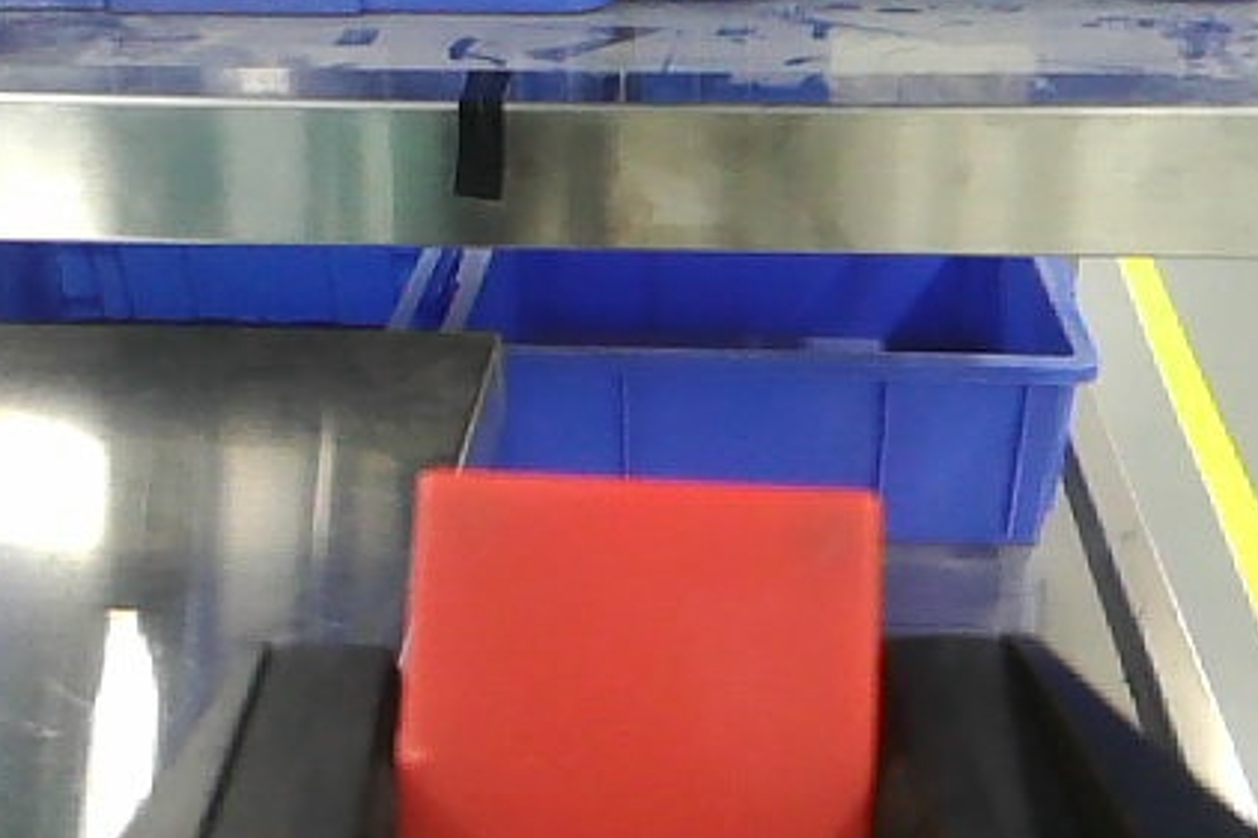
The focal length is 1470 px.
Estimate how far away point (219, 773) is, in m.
0.094
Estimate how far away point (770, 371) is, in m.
1.052
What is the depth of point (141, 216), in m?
0.563
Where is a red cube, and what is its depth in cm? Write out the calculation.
Pixel: (639, 729)
Edges: (402, 710), (875, 734)
Size in the image = √((875 − 402)² + (734 − 710)²) = 474 px
Real size ≈ 3.3 cm
Depth = focal length × real size ÷ size in the image = 1470 × 3.3 ÷ 474 = 10.2 cm
